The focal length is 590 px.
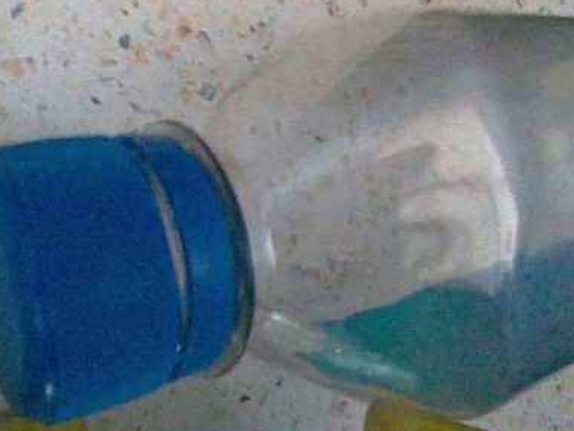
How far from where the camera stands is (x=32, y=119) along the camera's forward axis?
8.5cm

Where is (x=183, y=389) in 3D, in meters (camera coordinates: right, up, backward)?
(-0.019, -0.031, -0.104)

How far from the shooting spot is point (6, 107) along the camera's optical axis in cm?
8.2

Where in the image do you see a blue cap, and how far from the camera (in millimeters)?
(83, 278), 56 millimeters

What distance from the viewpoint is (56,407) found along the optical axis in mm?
58

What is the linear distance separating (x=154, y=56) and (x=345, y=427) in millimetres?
89

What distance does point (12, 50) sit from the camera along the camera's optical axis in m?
0.082

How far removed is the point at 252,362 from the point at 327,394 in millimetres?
23

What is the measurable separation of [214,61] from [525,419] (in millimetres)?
147

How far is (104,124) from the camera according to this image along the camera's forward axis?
93mm

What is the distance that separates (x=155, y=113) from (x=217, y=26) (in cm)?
2.1

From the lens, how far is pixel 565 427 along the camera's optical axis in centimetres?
20.4

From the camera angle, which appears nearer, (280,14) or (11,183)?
(11,183)

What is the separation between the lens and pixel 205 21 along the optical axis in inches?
4.13

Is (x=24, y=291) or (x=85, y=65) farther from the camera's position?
(x=85, y=65)

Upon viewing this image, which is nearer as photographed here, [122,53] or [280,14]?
[122,53]

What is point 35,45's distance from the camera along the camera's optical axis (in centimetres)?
8.5

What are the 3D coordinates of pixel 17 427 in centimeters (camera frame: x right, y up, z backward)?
(-3.7, -2.9, -7.8)

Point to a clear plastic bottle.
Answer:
[392,225]
